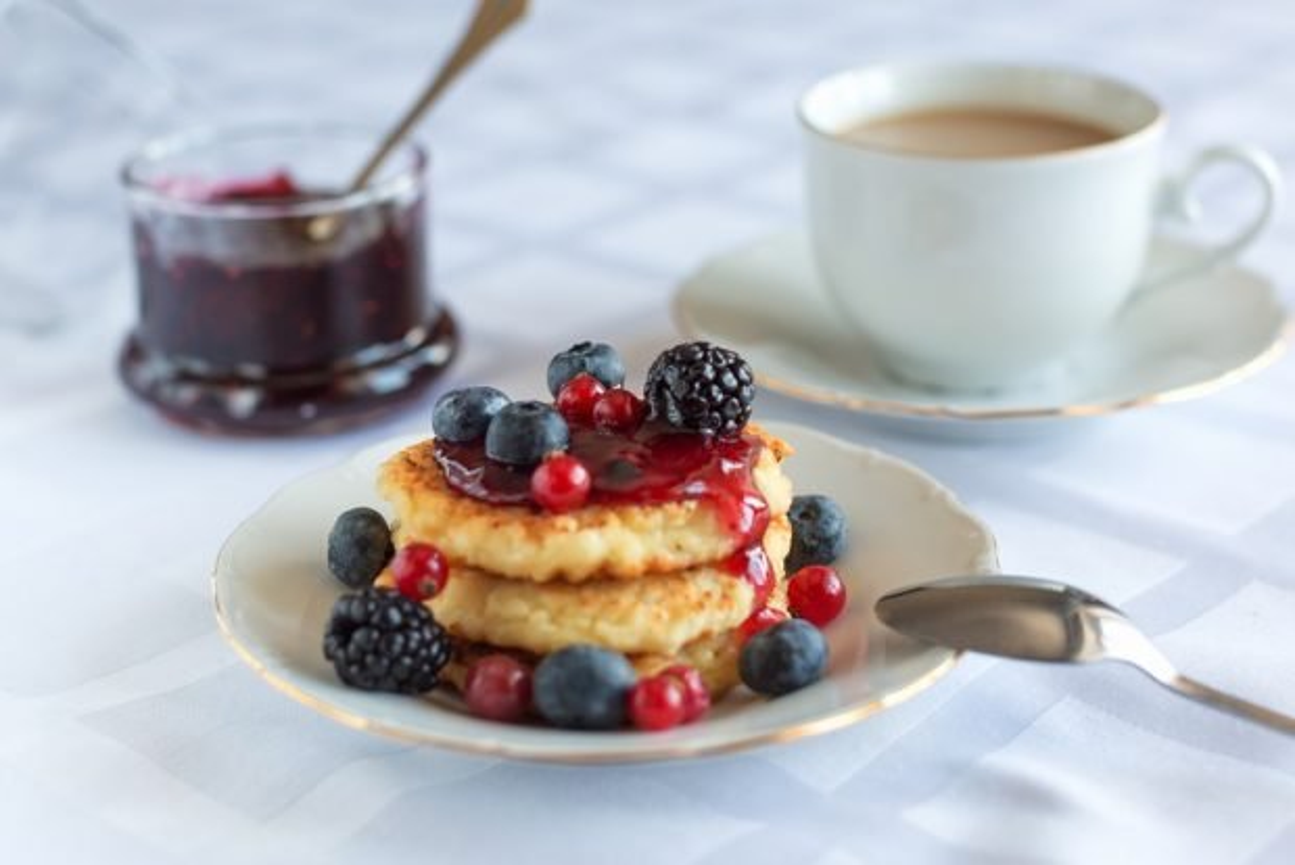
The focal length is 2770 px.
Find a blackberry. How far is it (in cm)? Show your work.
Location: (385, 642)
Endpoints: (328, 621), (443, 665)
Size in the image = √((443 − 328)² + (665 − 621)²) = 123 px
True size ≈ 2.2 cm
Distance = focal length × true size / size in the image = 2770 × 2.2 / 123 = 49.5 cm
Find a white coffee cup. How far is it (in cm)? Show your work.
Location: (993, 218)
Endpoints: (809, 226), (1273, 205)
Size in the image = √((1273 − 809)² + (226 − 205)²) = 464 px
True size ≈ 10.9 cm
Distance = focal length × true size / size in the image = 2770 × 10.9 / 464 = 65.1 cm
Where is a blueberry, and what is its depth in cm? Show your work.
Location: (583, 688)
Endpoints: (535, 690), (633, 686)
Size in the image = √((633 − 535)² + (690 − 686)²) = 98 px
True size ≈ 1.7 cm
Distance = focal length × true size / size in the image = 2770 × 1.7 / 98 = 48.1 cm
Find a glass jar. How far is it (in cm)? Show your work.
Location: (278, 281)
Endpoints: (128, 201), (450, 360)
Size in the image = √((450 − 128)² + (360 − 201)²) = 359 px
True size ≈ 8.6 cm
Distance = focal length × true size / size in the image = 2770 × 8.6 / 359 = 66.4 cm
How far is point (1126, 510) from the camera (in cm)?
61.2
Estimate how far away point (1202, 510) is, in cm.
61.1
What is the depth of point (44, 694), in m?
0.537
